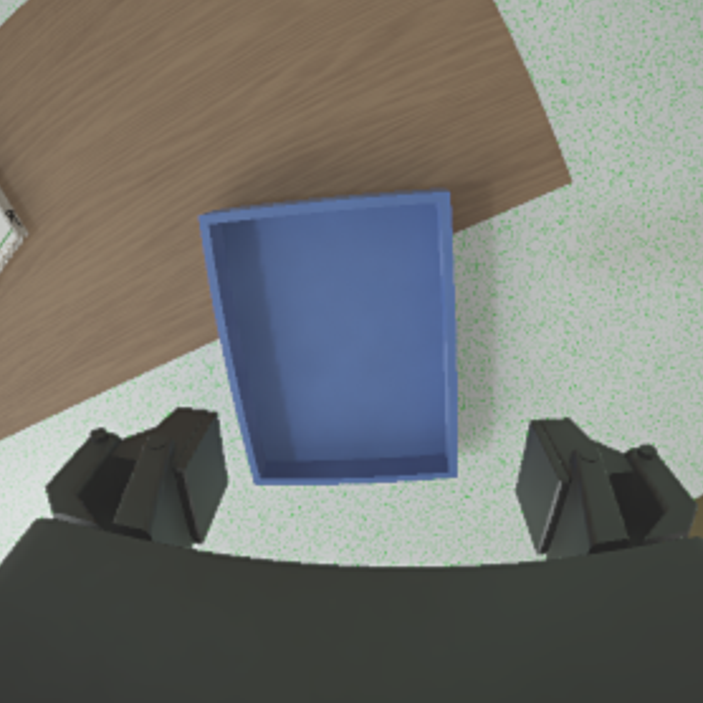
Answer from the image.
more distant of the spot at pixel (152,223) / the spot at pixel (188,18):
spot at pixel (152,223)
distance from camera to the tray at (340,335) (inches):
9.5
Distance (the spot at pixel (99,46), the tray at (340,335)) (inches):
7.9
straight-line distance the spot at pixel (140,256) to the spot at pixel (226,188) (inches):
2.4
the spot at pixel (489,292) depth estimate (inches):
9.1
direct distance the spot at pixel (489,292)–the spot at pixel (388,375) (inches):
2.6
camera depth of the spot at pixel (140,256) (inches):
9.3
